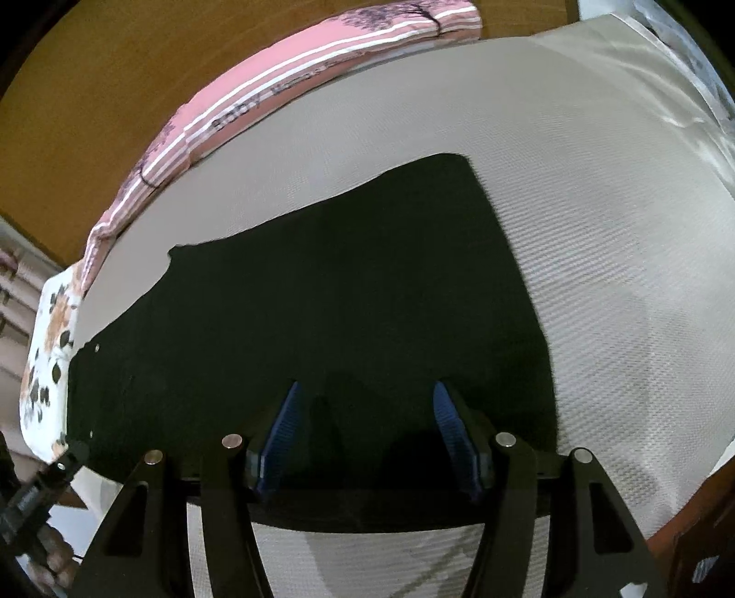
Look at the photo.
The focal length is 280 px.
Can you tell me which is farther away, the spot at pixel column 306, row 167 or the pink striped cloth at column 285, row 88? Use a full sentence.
Of the spot at pixel column 306, row 167 and the pink striped cloth at column 285, row 88, the more distant from the viewpoint is the pink striped cloth at column 285, row 88.

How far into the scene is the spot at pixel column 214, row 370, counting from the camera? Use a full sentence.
Looking through the camera, the spot at pixel column 214, row 370 is about 6.8 inches away.

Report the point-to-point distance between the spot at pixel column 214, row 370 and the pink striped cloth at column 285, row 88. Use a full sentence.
distance from the spot at pixel column 214, row 370 to the pink striped cloth at column 285, row 88 is roughly 16.5 inches

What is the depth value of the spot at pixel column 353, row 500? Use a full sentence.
The depth of the spot at pixel column 353, row 500 is 4.5 inches.

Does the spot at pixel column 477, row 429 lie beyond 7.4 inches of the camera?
no

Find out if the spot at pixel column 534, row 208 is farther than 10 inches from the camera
no

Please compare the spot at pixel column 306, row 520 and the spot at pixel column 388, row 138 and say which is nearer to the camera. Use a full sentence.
Weighing the spot at pixel column 306, row 520 against the spot at pixel column 388, row 138 for camera distance, the nearer is the spot at pixel column 306, row 520.

